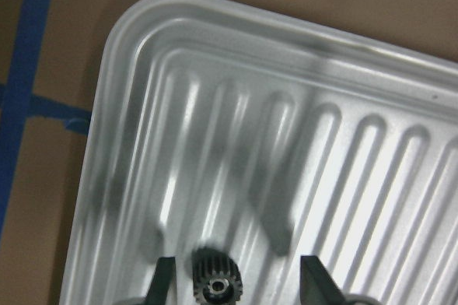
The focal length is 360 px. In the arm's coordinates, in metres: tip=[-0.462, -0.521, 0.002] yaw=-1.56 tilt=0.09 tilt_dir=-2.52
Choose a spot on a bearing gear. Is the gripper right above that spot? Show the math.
Bearing gear: at (211, 286)
Spot straight below the gripper: (237, 275)
Offset right in the image ≈ -0.011 m
Offset up in the image ≈ -0.002 m
Image right, in the arm's axes = (cos(yaw), sin(yaw)) = (cos(-1.56), sin(-1.56)) = (0.011, -1.000)
Image up, in the arm's axes = (-sin(yaw), cos(yaw)) = (1.000, 0.011)
Move = offset right * image right + offset up * image up = -0.011 * (0.011, -1.000) + (-0.002) * (1.000, 0.011) = (-0.002, 0.011) m
New position = tip + move = (-0.462, -0.521) + (-0.002, 0.011) = (-0.464, -0.510) m
Length of the move = sqrt((-0.002)^2 + 0.011^2) = 0.011 m
Lined up (within 0.02 m)? 0.011 < 0.02, so yes
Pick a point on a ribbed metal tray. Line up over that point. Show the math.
Ribbed metal tray: at (350, 161)
Spot straight below the gripper: (237, 275)
Offset right in the image ≈ 0.050 m
Offset up in the image ≈ 0.050 m
Image right, in the arm's axes = (cos(yaw), sin(yaw)) = (cos(-1.56), sin(-1.56)) = (0.011, -1.000)
Image up, in the arm's axes = (-sin(yaw), cos(yaw)) = (1.000, 0.011)
Move = offset right * image right + offset up * image up = 0.050 * (0.011, -1.000) + 0.050 * (1.000, 0.011) = (0.051, -0.049) m
New position = tip + move = (-0.462, -0.521) + (0.051, -0.049) = (-0.411, -0.570) m
Length of the move = sqrt(0.051^2 + (-0.049)^2) = 0.071 m
Lined up before the move (within 0.02 m)? 0.071 >= 0.02, so no
